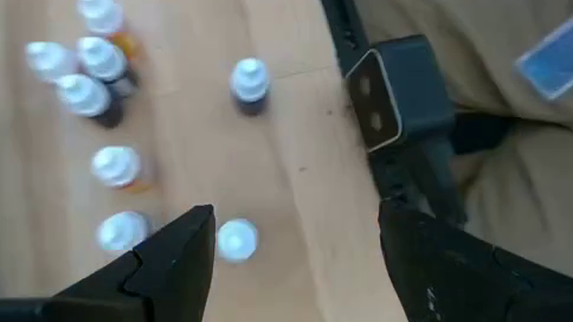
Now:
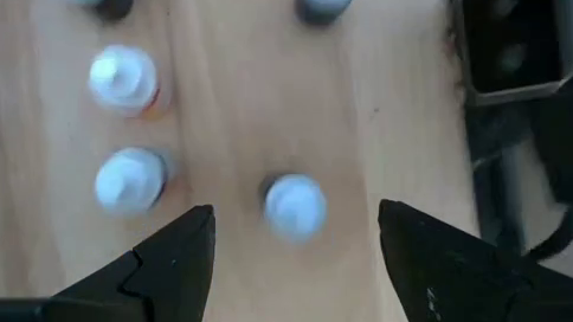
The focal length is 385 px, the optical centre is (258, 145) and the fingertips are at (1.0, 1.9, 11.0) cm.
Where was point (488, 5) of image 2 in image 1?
[359, 88]
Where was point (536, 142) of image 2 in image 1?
[414, 180]
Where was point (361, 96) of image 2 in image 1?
[290, 160]
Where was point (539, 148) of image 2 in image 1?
[417, 184]
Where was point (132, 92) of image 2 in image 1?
[121, 173]
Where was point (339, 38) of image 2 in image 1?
[269, 121]
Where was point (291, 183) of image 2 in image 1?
[236, 225]
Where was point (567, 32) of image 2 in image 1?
[392, 105]
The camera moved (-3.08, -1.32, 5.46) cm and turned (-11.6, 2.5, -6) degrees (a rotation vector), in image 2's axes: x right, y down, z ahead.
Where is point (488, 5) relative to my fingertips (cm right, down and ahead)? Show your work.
Match in image 1: (359, 88)
Lens distortion: small
Corrected for the turn = (359, 88) rotated by (11.6, -2.5, 6) degrees = (356, 17)
Disparity in x = 356 - 488 = -132 px
Pixels from centre = 356 - 258 = 98 px
Depth = (focal length · move right - pixels from centre · move ahead) / disparity = (385 · (-3.08) - 98 · 5.46) / (-132) = (-1185.8 - 535.08) / (-132) = -1720.88 / (-132) = 13.0 cm
Right of the camera ≈ 7.9 cm
Down from the camera ≈ -4.8 cm
From the fingertips = (right, down, depth) - fingertips = (7.9, -4.8, 13.0) - (1.0, 1.9, 11.0) = (6.9, -6.7, 2.0) cm
Is that point where the fingertips would close? no
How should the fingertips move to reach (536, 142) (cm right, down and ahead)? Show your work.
Match in image 1: (414, 180)
Lens distortion: small
Corrected for the turn = (414, 180) rotated by (11.6, -2.5, 6) degrees = (394, 117)
Disparity in x = 394 - 536 = -142 px
Pixels from centre = 394 - 258 = 136 px
Depth = (focal length · move right - pixels from centre · move ahead) / disparity = (385 · (-3.08) - 136 · 5.46) / (-142) = (-1185.8 - 742.56) / (-142) = -1928.36 / (-142) = 13.6 cm
Right of the camera ≈ 10.0 cm
Down from the camera ≈ -0.1 cm
From the fingertips = (right, down, depth) - fingertips = (10.0, -0.1, 13.6) - (1.0, 1.9, 11.0) = (9.0, -2.0, 2.6) cm
Is that point where the fingertips would close? no
